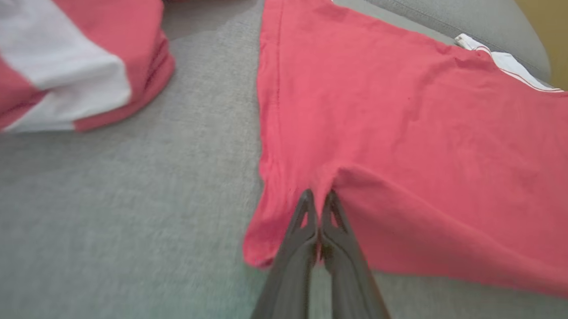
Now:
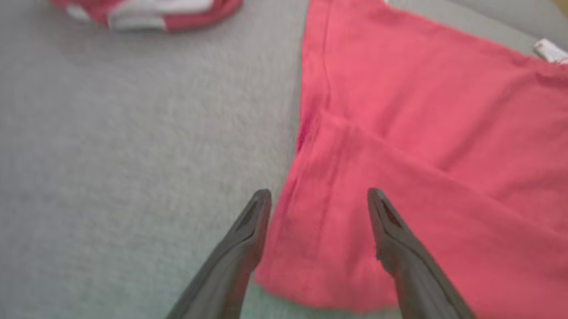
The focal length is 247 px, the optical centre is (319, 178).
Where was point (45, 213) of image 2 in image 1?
out of view
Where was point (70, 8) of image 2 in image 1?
out of view
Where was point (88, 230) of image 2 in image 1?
out of view
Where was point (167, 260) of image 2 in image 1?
out of view
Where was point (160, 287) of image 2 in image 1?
out of view
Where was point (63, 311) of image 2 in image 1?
out of view
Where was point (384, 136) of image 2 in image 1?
hidden
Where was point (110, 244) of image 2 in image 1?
out of view
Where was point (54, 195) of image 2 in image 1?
out of view
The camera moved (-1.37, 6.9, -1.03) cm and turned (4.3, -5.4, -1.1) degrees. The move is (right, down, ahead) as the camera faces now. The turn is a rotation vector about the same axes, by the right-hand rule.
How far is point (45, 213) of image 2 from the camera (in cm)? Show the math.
In image 1: out of view, so can't triangulate
Depth by eye ≈ 9.8 cm
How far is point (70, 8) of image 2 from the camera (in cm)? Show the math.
In image 1: out of view, so can't triangulate
Depth by eye ≈ 11.9 cm
